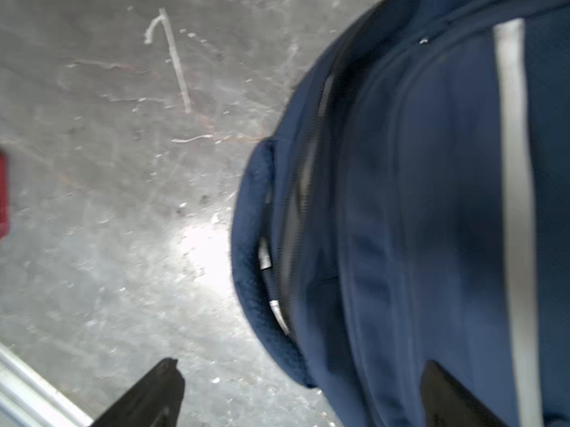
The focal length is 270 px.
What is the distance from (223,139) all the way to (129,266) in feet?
0.446

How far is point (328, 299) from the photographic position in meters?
0.154

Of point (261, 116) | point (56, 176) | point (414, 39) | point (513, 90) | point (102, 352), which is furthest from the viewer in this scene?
point (102, 352)

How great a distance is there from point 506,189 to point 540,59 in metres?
0.055

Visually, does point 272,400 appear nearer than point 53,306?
Yes

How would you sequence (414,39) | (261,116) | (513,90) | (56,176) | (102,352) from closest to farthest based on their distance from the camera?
(513,90) < (414,39) < (261,116) < (56,176) < (102,352)

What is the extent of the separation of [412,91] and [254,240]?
119 millimetres

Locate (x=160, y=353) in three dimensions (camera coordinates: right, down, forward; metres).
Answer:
(-0.113, 0.121, 0.257)

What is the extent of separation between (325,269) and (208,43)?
173mm

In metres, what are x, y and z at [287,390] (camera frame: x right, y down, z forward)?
(0.003, 0.146, 0.238)

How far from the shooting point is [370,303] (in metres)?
0.150

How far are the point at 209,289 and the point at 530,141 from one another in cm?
23.1

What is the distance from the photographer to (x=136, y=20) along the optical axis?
211 mm

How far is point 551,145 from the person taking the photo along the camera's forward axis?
116 millimetres

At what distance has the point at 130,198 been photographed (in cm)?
23.6

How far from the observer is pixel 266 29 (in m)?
0.195

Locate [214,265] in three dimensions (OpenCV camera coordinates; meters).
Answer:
(-0.059, 0.041, 0.232)

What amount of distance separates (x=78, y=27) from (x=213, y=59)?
4.32 inches

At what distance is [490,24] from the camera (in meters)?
0.118

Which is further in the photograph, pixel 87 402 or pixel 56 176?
pixel 87 402

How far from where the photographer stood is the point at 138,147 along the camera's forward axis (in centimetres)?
22.7

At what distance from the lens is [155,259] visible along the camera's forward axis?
0.791 feet
